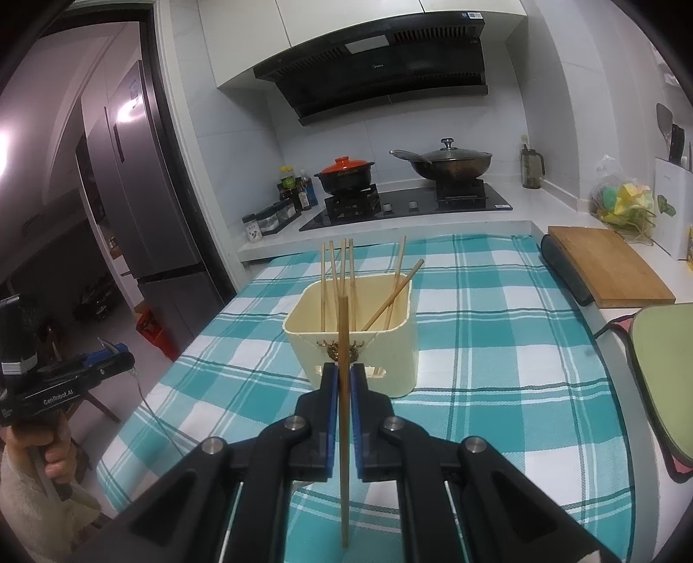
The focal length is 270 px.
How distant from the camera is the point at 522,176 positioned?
87.9cm

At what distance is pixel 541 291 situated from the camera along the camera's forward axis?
1.402ft

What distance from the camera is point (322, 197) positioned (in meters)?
1.341

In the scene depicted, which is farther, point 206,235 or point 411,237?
point 206,235

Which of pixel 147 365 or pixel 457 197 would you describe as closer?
pixel 457 197

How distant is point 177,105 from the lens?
616 mm

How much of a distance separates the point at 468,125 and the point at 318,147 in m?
0.746

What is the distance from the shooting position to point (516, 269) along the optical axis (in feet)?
1.661

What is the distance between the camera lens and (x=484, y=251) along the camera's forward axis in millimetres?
605

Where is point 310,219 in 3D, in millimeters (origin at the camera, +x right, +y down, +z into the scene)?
(-132, -340, 1092)

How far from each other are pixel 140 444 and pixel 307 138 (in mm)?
1397

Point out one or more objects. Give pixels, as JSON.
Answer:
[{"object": "wooden chopstick", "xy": [343, 347]}, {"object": "green mat", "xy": [667, 360]}, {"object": "wooden cutting board", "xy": [607, 264]}]

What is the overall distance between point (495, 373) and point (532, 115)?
1125mm

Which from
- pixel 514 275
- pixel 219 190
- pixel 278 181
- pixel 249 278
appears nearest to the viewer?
pixel 514 275

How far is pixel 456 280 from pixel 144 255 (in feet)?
4.846

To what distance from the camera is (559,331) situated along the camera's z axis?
0.332 m

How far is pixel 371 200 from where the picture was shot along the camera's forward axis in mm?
989

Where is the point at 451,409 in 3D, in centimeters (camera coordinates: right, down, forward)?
(14.1, 14.1, 30.2)
